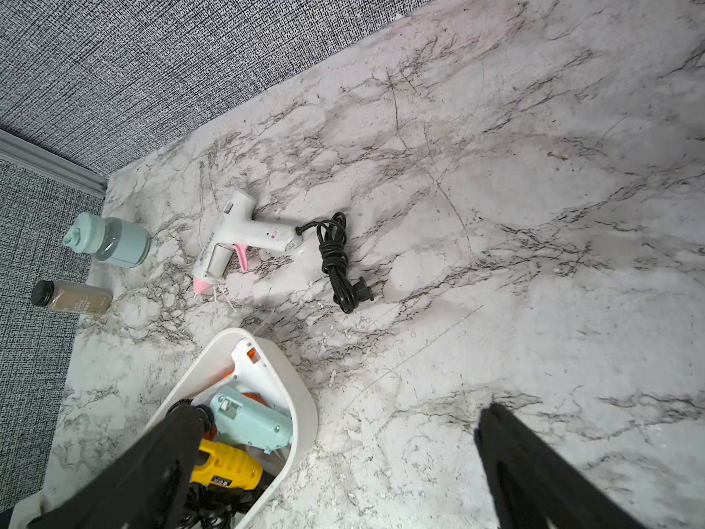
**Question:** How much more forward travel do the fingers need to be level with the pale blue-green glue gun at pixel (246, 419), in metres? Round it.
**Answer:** 0.14 metres

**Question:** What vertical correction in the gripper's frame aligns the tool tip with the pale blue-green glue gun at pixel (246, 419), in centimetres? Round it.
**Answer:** 19 centimetres down

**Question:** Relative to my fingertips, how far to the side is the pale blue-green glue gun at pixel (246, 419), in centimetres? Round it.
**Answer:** 10 centimetres to the left

